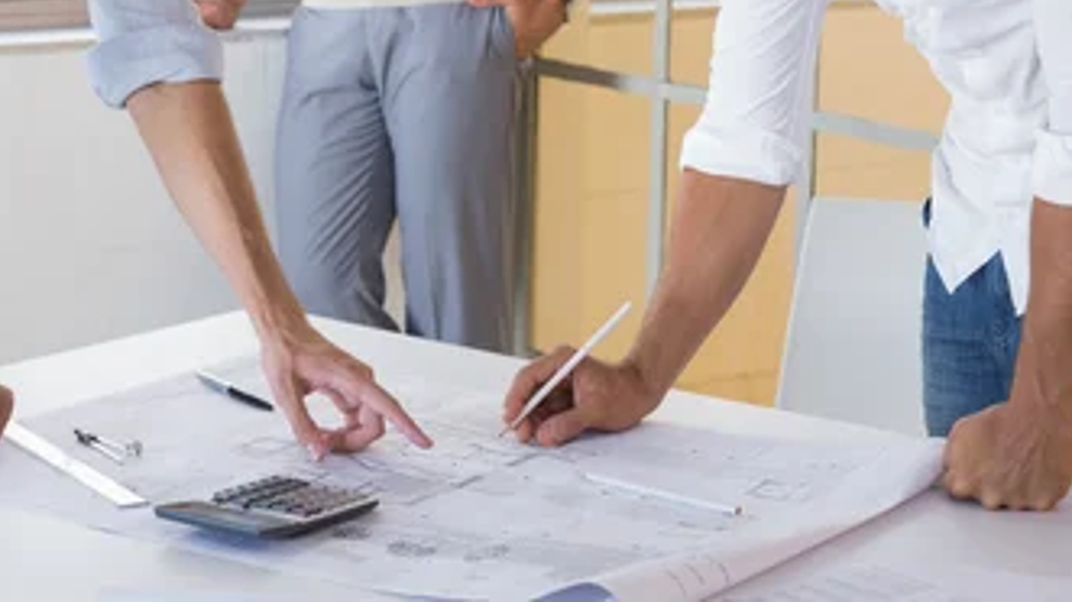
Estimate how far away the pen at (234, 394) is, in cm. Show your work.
Opposite edges: (196, 375), (274, 407)
Actual size across the view ≈ 7.6 cm
Size in pixels = √((274 - 196)² + (407 - 375)²) = 84 px
Focal length ≈ 2490 px
Distance from the camera = focal length · actual size / size in pixels = 2490 · 7.6 / 84 = 225.3 cm
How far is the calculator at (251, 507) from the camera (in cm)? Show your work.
Opposite edges: (153, 507), (375, 507)
Actual size across the view ≈ 16.9 cm
Size in pixels = 375 - 153 = 222 px
Distance from the camera = focal length · actual size / size in pixels = 2490 · 16.9 / 222 = 189.6 cm
